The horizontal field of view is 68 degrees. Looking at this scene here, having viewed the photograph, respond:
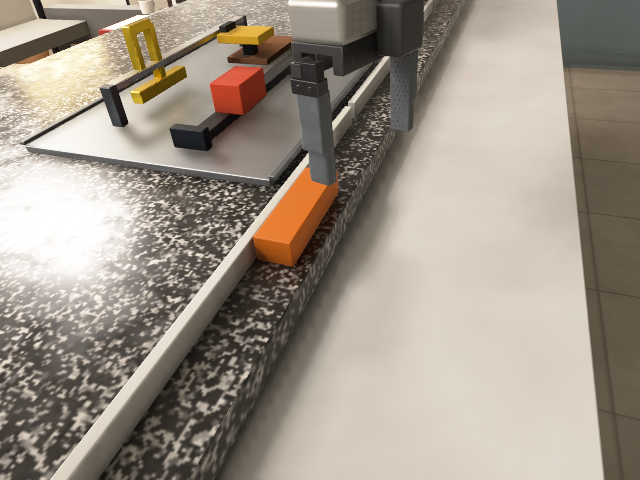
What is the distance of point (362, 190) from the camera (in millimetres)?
604

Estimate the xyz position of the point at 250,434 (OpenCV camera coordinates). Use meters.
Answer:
(-0.053, 0.149, 0.361)

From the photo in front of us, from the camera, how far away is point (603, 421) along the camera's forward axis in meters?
1.28

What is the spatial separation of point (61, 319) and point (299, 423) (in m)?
0.23

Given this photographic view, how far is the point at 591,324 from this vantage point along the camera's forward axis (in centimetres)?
154.2

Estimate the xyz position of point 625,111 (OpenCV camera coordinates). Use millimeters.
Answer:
(1802, -758, 2783)

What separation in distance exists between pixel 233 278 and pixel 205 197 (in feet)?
0.56

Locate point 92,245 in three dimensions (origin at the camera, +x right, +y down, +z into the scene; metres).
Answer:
(-0.245, 0.006, 0.508)

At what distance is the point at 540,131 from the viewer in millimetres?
731

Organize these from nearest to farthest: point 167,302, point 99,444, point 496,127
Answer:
point 99,444
point 167,302
point 496,127

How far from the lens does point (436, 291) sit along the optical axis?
1.543 feet

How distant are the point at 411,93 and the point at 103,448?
370 millimetres

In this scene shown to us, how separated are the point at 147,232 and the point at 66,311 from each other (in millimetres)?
123

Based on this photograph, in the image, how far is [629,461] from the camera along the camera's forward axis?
46.82 inches

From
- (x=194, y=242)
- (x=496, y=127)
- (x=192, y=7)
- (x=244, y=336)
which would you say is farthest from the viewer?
(x=192, y=7)

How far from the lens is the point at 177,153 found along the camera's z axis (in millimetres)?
645

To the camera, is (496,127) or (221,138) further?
(496,127)

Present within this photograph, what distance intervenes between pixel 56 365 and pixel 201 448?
15.3 cm

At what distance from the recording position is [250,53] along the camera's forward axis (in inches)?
36.87

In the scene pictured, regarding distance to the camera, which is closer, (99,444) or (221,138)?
(99,444)

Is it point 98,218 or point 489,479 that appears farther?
point 98,218

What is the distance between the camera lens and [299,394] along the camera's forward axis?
0.39m

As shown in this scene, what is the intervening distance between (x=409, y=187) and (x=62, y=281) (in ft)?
1.38
